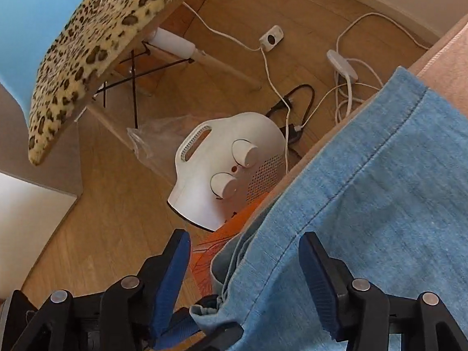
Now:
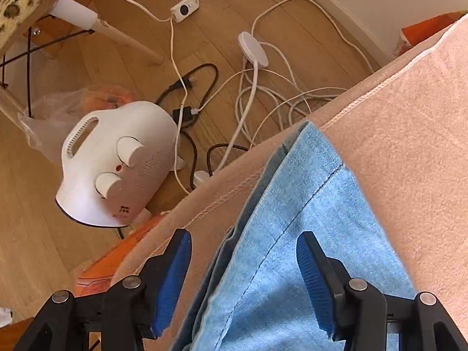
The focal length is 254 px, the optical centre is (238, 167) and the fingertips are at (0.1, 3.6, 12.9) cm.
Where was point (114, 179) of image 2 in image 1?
[230, 178]
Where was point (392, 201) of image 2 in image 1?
out of view
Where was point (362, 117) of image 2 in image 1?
[444, 66]
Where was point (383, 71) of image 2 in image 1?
[450, 32]
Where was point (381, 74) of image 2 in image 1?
[449, 35]
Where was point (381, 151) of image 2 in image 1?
[467, 88]
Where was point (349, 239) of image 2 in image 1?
[456, 148]
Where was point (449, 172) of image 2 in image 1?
out of view
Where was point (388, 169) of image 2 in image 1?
out of view
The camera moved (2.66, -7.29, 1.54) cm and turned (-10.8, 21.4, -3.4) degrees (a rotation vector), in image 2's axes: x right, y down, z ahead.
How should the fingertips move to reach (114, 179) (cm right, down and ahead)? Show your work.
In image 1: (230, 178)
Lens distortion: large, but it has little effect on this depth
Without the rotation = (230, 178) rotated by (10.8, -21.4, 3.4) degrees = (129, 125)
Parallax in y = 125 - 179 = -54 px
Pixels from centre = 125 - 167 = -42 px
Depth = (focal length · move down - pixels from centre · move ahead) / parallax = (254 · (-7.29) - (-42) · 1.54) / (-54) = (-1851.66 - (-64.68)) / (-54) = -1786.98 / (-54) = 33.1 cm
Right of the camera ≈ -17.7 cm
Down from the camera ≈ 1.7 cm
From the fingertips = (right, down, depth) - fingertips = (-17.7, 1.7, 33.1) - (0.1, 3.6, 12.9) = (-17.8, -1.9, 20.2) cm
Would closing now pinch that exact spot? no
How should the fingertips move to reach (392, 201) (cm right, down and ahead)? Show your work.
In image 1: out of view, so can't triangulate
Depth by eye ≈ 15.7 cm
Right of the camera ≈ 11.1 cm
Down from the camera ≈ 2.5 cm
From the fingertips = (right, down, depth) - fingertips = (11.1, 2.5, 15.7) - (0.1, 3.6, 12.9) = (11.0, -1.1, 2.8) cm
Would closing now pinch that exact spot? no
